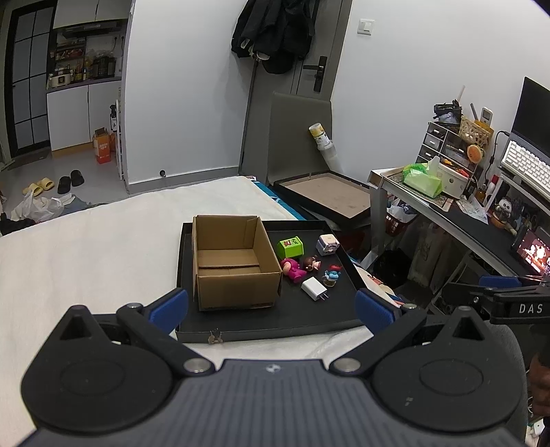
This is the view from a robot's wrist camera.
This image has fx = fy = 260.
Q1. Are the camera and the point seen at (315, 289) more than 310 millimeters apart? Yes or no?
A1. Yes

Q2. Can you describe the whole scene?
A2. A room has a large white sheet spread over the floor, with a dark mat on it holding an open cardboard box and several small colourful items. A cluttered desk stands on the right, and slippers and another room can be seen on the left. Black gripper parts with blue tips reach in from the bottom.

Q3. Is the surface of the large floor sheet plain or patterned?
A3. Plain, with no obvious pattern

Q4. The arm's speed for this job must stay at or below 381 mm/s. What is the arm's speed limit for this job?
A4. The arm's speed limit is 381 mm/s.

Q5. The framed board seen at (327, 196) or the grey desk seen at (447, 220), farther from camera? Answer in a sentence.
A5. The framed board is the farther one.

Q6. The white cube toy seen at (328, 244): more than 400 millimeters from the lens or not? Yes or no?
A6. Yes

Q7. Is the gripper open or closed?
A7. The gripper is open.

